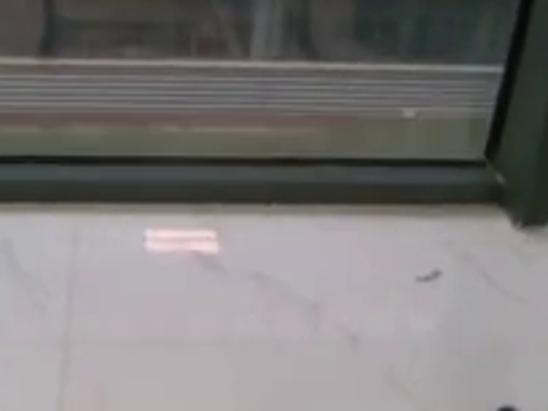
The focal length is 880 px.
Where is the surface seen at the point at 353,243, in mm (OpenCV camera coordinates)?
(137, 69, 1608)

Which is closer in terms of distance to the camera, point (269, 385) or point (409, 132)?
point (269, 385)

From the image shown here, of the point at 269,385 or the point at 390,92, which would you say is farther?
the point at 390,92

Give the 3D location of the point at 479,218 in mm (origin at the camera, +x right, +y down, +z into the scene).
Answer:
(383, 26, 1715)

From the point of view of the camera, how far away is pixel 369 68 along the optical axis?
5.540 feet

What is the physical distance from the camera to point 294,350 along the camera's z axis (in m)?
1.345

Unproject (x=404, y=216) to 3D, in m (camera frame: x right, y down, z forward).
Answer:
(0.240, 0.021, 1.697)

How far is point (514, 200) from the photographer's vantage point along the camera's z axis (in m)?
1.746

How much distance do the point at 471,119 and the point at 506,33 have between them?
0.181 metres

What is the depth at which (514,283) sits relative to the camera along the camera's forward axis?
1558mm

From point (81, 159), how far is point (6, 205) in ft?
0.564

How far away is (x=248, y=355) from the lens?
1.322m

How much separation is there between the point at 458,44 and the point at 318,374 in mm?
733

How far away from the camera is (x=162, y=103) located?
165.2 cm

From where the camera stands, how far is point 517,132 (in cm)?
175.3

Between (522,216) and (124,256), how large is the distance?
76.4cm

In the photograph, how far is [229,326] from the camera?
1.378 metres

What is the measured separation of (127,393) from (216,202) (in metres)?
0.529

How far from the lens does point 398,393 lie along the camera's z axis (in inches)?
50.77

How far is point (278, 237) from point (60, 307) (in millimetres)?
424
